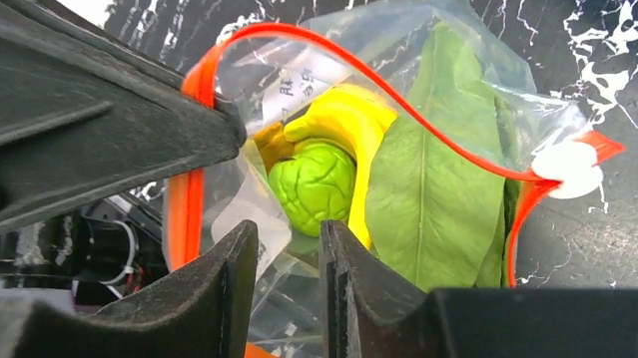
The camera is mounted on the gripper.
> I need to center on the banana at pixel (349, 117). Shift left or right?
right
> The banana at pixel (349, 117) — how far ahead of the fingertips along the approach axis in centimeters?
13.2
